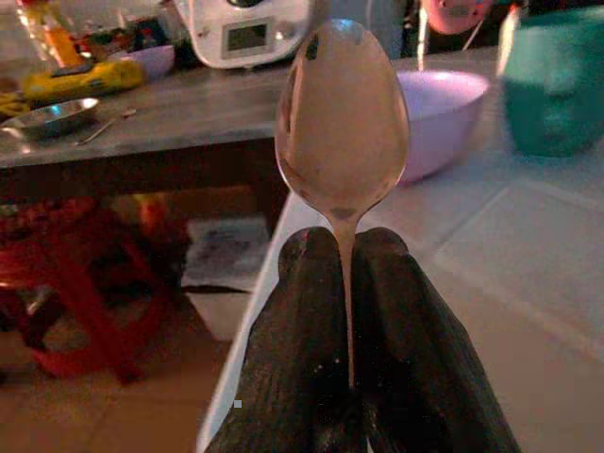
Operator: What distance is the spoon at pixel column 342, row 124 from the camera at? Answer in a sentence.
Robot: The picture puts the spoon at pixel column 342, row 124 at a depth of 113 millimeters.
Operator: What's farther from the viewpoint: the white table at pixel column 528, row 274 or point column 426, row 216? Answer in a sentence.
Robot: Depth comparison of the white table at pixel column 528, row 274 and point column 426, row 216: the farther is point column 426, row 216.
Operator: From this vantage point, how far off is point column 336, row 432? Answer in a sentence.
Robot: The distance between the lens and point column 336, row 432 is 63 millimeters.
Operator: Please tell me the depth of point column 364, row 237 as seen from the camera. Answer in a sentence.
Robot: In this image, the depth of point column 364, row 237 is roughly 97 millimeters.
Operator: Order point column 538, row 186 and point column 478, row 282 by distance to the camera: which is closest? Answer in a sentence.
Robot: Between point column 538, row 186 and point column 478, row 282, the one closer to the camera is point column 478, row 282.
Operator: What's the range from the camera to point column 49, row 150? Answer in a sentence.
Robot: Point column 49, row 150 appears at a camera distance of 548 millimeters.
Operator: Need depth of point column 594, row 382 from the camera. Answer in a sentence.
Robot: In this image, the depth of point column 594, row 382 is roughly 133 millimeters.
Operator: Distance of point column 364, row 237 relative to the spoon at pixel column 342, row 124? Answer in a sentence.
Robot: The straight-line distance between the spoon at pixel column 342, row 124 and point column 364, row 237 is 37 millimeters.
